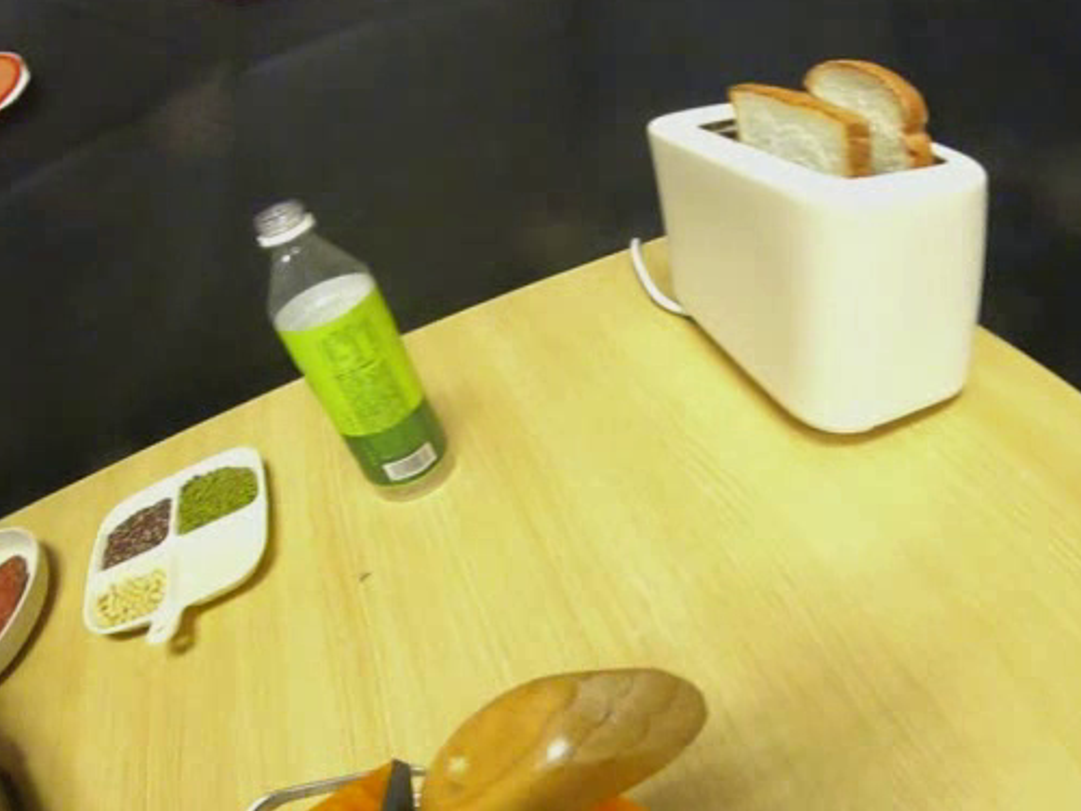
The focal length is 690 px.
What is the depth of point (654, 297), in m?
0.53
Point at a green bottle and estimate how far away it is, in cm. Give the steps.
Pixel: (357, 362)
Edge pixels: (300, 366), (395, 319)
Size in pixels = √((395 − 300)² + (366 − 319)²) = 106 px
Real size ≈ 6.3 cm
Distance from the camera = focal length × real size / size in pixels = 690 × 6.3 / 106 = 41.0 cm
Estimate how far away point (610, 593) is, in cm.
34.4
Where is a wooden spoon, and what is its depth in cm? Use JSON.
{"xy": [563, 755], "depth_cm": 10.8}
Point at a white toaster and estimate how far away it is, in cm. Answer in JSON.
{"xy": [822, 262], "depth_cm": 27.6}
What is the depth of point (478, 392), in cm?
52.9
